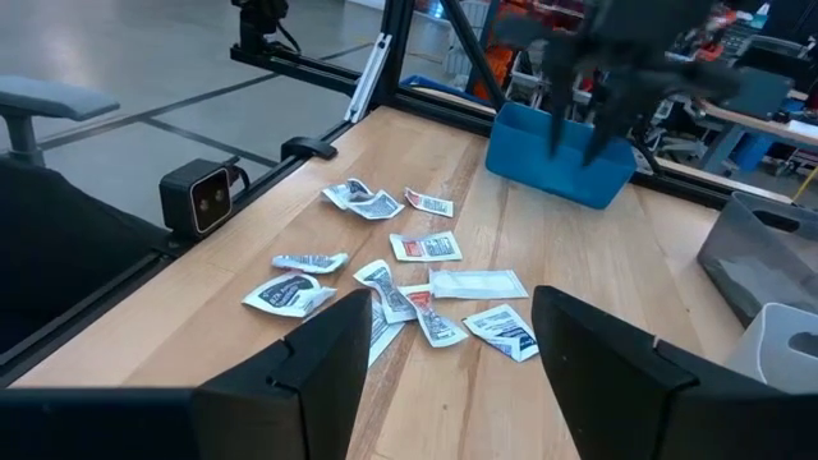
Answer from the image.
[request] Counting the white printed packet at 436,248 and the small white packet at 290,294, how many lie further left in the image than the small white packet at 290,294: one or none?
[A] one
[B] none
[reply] B
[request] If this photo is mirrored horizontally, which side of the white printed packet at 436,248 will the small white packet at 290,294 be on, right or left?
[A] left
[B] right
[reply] B
